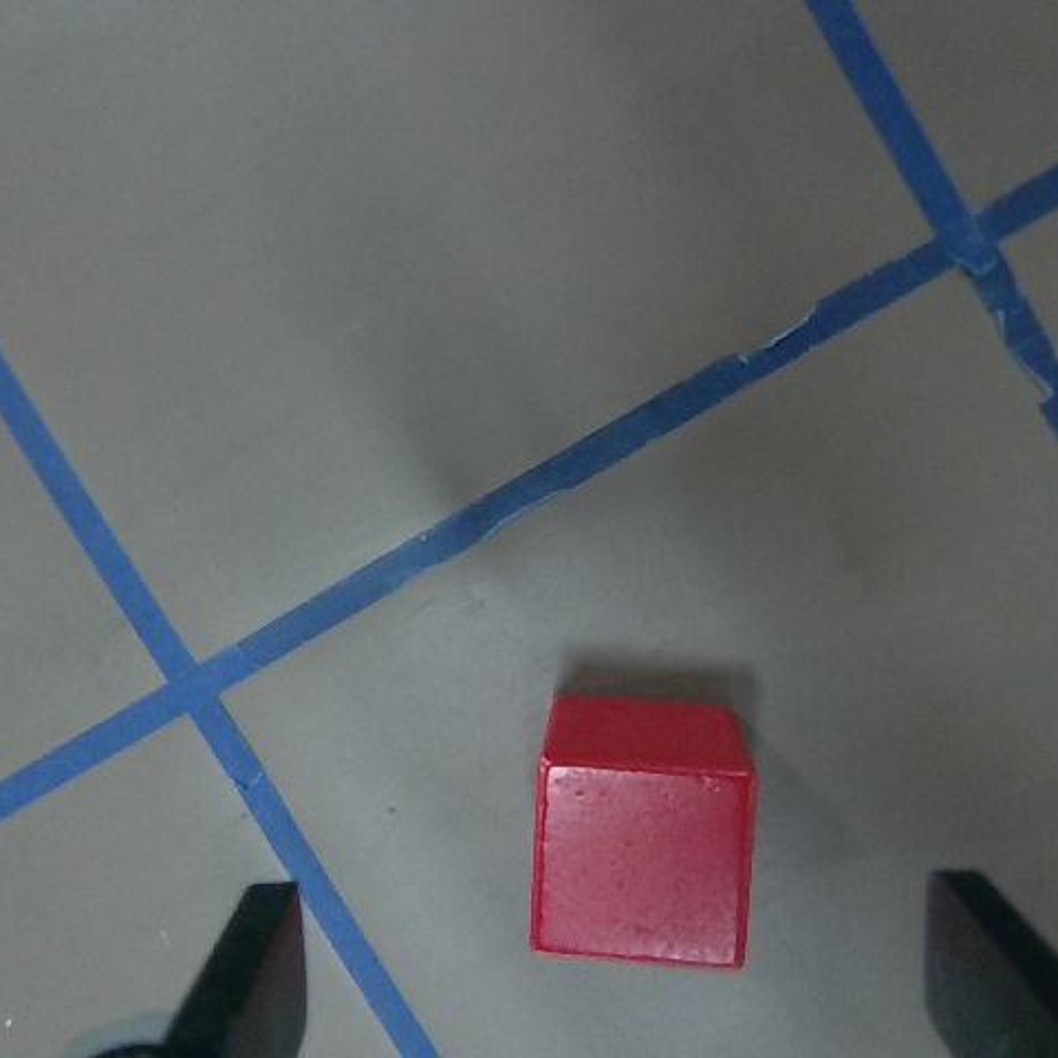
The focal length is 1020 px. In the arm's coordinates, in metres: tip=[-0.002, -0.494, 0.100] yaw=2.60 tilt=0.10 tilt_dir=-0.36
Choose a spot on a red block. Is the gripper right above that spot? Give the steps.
Red block: at (646, 783)
Spot straight below the gripper: (613, 773)
Offset right in the picture ≈ 0.007 m
Offset up in the picture ≈ -0.002 m
Picture right, in the arm's axes = (cos(yaw), sin(yaw)) = (cos(2.60), sin(2.60)) = (-0.857, 0.516)
Picture up, in the arm's axes = (-sin(yaw), cos(yaw)) = (-0.516, -0.857)
Move = offset right × picture right + offset up × picture up = 0.007 × (-0.857, 0.516) + (-0.002) × (-0.516, -0.857) = (-0.005, 0.005) m
Target = tip + move = (-0.002, -0.494) + (-0.005, 0.005) = (-0.007, -0.489) m
Distance to move = √((-0.005)² + 0.005²) = 0.007 m
Lined up (within 0.02 m)? 0.007 < 0.02, so yes
